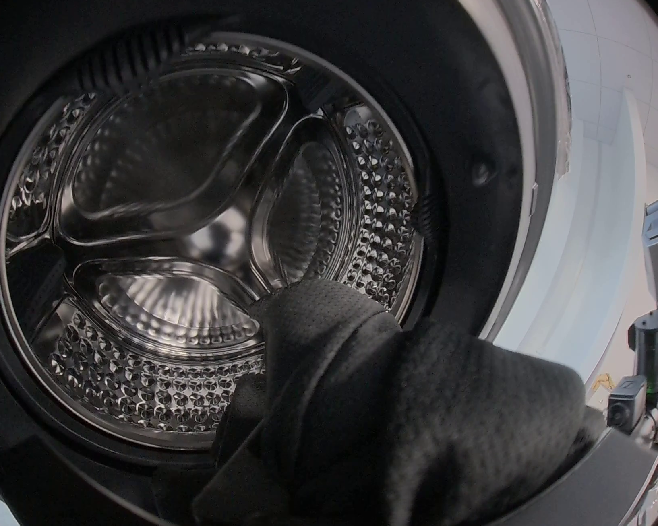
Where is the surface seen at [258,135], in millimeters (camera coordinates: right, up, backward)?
(-101, 187, -268)

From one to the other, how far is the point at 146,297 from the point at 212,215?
0.551 feet

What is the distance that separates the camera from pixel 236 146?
0.846ft

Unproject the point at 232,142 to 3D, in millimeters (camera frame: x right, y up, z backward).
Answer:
(-135, 172, -256)

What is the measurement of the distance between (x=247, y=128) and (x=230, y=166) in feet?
0.207

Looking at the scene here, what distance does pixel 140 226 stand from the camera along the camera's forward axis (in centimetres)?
21.7

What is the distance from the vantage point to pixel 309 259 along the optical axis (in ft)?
1.318

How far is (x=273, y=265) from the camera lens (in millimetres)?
347

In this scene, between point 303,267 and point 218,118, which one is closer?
point 218,118

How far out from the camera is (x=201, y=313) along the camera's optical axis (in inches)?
12.18

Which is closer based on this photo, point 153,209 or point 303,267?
point 153,209

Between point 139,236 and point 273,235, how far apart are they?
0.199 metres

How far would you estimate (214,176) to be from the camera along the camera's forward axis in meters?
0.251

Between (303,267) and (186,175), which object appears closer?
(186,175)

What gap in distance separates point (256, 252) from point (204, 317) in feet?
0.482

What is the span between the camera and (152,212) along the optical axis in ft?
0.724

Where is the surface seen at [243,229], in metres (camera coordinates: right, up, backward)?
(-0.125, 0.049, -0.292)

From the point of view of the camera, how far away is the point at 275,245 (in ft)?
1.118

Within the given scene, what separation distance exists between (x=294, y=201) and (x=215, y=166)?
13.6 centimetres

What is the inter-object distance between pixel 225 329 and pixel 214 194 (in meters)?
0.233

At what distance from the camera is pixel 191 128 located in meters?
0.223
